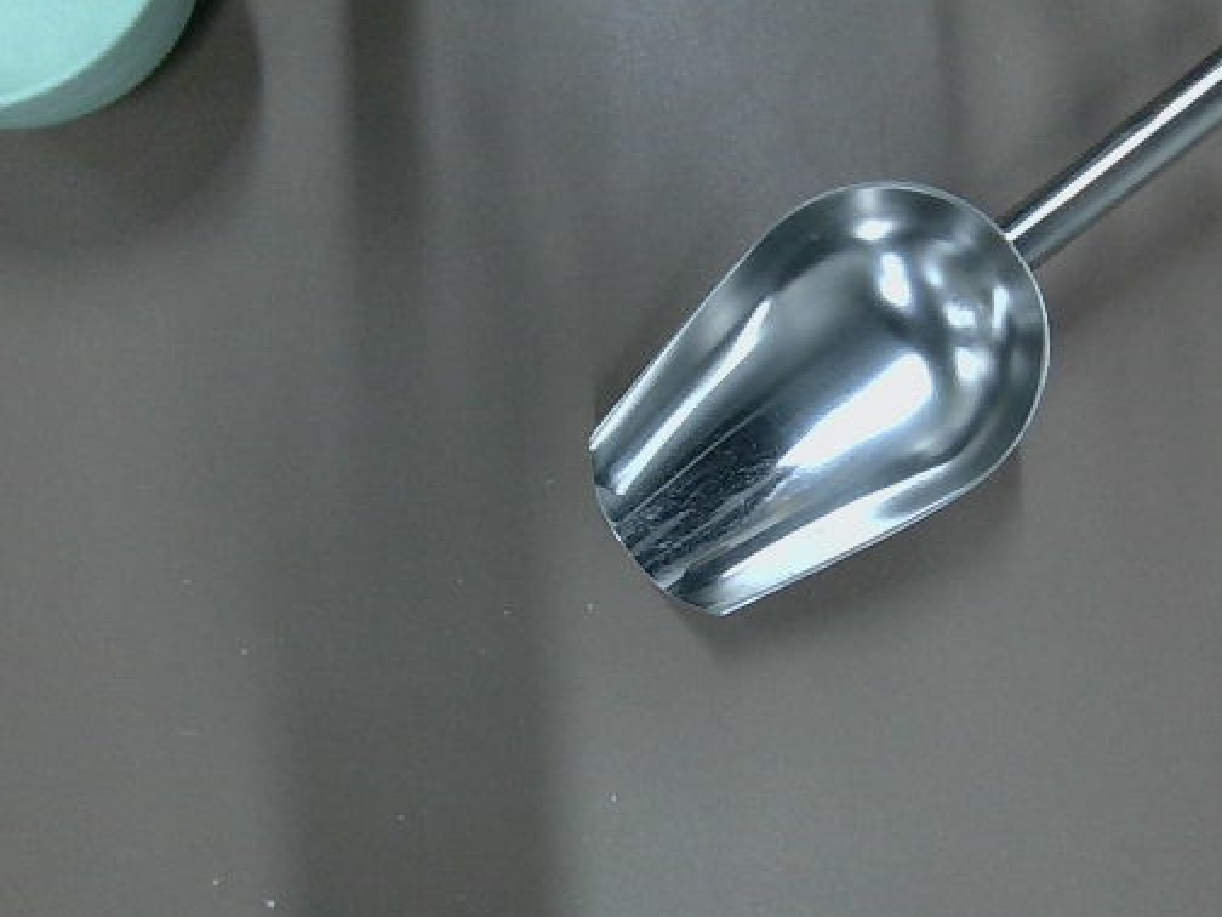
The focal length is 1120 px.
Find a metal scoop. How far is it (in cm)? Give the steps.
Location: (857, 377)
Endpoints: (851, 187), (1043, 379)
Span in the image = √((1043 - 851)² + (379 - 187)²) = 272 px
Physical span ≈ 8.0 cm
Distance from the camera = focal length · physical span / span in the image = 1120 · 8.0 / 272 = 32.9 cm
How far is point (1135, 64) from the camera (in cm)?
36.5
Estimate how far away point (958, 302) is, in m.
0.337
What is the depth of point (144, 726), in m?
0.367
